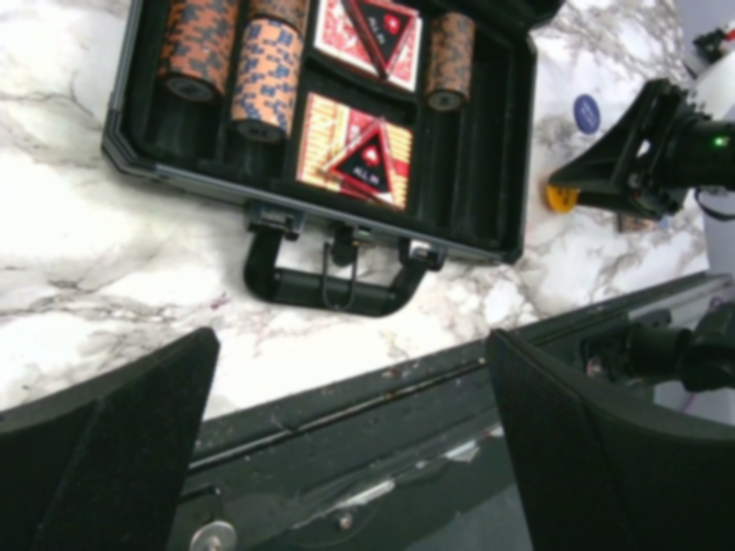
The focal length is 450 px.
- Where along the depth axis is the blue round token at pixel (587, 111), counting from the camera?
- 53.6 cm.
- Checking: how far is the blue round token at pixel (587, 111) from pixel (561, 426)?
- 54.6 cm.
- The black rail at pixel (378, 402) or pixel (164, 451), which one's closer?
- Pixel (164, 451).
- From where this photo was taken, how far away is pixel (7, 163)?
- 24.7 cm.
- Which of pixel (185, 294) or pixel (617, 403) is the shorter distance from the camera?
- Pixel (617, 403).
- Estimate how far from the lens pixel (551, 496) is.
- 9.9 cm.
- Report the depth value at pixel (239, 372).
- 31.1 cm.
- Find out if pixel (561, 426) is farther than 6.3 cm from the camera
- Yes.
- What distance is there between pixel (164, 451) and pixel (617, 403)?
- 10.4 cm.
